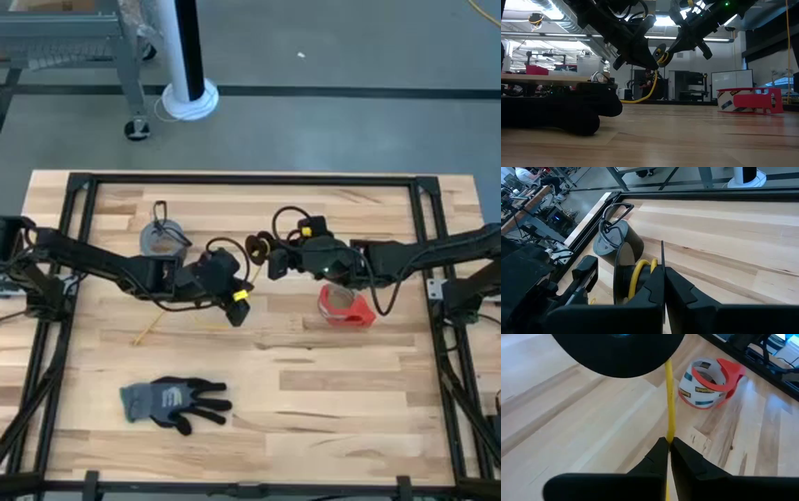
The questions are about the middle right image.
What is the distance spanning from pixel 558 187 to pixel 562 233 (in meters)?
2.190

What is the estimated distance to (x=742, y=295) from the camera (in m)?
0.228

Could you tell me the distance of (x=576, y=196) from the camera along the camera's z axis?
11.716 feet

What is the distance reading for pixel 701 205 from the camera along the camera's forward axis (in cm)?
37.6

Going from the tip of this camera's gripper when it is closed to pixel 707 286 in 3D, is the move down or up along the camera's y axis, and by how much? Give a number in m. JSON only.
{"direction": "down", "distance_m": 0.045}

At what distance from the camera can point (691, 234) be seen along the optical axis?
0.341 metres

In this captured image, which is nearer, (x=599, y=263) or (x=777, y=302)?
(x=777, y=302)

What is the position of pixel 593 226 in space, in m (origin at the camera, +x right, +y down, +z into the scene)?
(-0.205, -0.086, 0.558)

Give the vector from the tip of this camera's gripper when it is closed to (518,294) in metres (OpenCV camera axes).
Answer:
(-0.114, 0.017, 0.008)

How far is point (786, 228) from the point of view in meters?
0.251

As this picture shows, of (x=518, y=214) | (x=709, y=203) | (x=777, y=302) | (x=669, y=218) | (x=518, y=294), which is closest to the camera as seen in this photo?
(x=518, y=294)

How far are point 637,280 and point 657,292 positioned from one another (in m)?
0.044

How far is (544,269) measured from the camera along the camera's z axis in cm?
13.5

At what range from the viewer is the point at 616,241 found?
33.5cm

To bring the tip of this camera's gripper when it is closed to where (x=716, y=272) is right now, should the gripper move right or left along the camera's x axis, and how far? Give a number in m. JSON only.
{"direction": "right", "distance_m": 0.109}

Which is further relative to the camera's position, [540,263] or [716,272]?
[716,272]

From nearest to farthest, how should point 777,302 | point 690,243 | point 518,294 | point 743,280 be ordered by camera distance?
point 518,294, point 777,302, point 743,280, point 690,243

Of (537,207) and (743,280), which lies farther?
(537,207)

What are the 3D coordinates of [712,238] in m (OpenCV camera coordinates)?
(0.130, -0.023, 0.309)

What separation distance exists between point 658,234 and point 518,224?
1778 mm

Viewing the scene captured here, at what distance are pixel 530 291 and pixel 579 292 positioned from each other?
1.99 inches

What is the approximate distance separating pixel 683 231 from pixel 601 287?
0.248m

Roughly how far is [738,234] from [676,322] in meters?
0.270

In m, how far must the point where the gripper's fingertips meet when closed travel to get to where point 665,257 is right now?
0.232

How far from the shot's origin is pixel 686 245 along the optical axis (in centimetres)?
33.2

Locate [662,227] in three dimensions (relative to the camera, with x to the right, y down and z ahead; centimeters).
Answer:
(3.6, -5.8, 39.9)

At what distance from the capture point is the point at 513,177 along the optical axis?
3.151 metres
